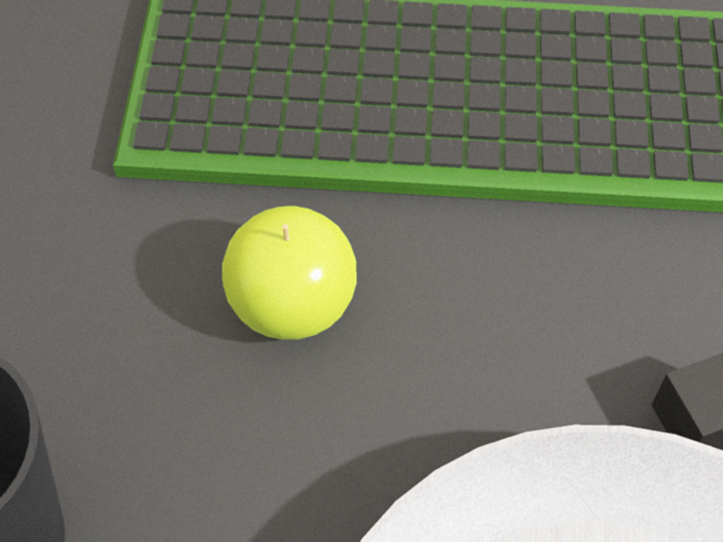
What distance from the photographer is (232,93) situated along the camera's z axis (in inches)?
24.86

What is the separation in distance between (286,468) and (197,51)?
0.24 m

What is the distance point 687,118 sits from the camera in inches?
24.69

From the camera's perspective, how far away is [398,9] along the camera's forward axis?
66.8 cm

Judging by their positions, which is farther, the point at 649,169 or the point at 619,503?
the point at 649,169

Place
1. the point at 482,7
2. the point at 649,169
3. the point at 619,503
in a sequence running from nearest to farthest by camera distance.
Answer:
the point at 619,503 → the point at 649,169 → the point at 482,7

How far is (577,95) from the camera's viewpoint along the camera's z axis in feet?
2.09

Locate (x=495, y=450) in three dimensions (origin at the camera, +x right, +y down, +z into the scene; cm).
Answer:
(5.5, 7.4, 49.5)

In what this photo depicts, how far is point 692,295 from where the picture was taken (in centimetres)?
58.7

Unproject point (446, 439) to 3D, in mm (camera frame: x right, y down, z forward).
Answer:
(38, 77, 546)

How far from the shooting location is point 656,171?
0.61 metres

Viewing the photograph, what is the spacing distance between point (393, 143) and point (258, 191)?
0.07m

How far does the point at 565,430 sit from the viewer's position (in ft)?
1.64

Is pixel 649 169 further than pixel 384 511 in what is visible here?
Yes

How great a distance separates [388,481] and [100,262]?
0.598 ft

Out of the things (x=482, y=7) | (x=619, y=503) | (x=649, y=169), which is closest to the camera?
(x=619, y=503)

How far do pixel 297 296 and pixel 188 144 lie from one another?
128 millimetres

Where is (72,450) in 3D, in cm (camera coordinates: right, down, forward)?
(-13.1, 8.1, 54.3)

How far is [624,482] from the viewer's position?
51.1 centimetres

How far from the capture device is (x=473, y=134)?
618 mm

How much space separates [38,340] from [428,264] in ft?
0.63

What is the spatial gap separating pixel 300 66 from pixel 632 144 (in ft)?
0.59

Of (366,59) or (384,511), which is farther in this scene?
(366,59)
